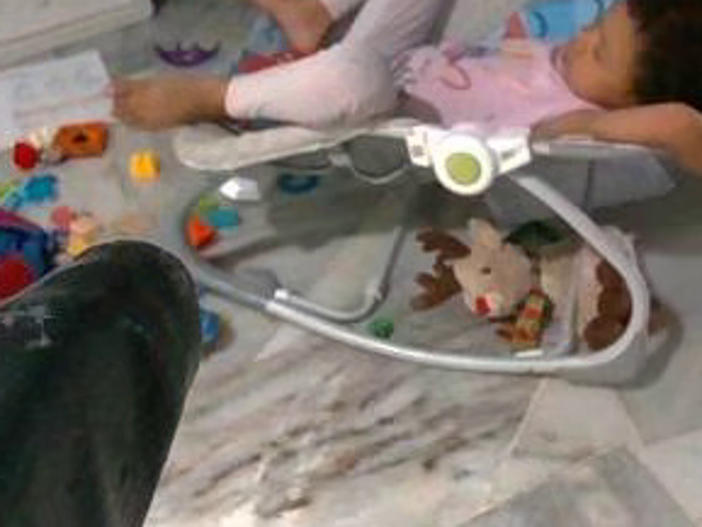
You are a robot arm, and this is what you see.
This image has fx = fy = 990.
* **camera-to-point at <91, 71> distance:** 1.66 m
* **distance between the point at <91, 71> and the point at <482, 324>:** 0.86 m
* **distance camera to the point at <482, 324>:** 1.17 m
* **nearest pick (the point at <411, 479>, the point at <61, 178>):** The point at <411, 479>
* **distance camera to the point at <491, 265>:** 1.15 m
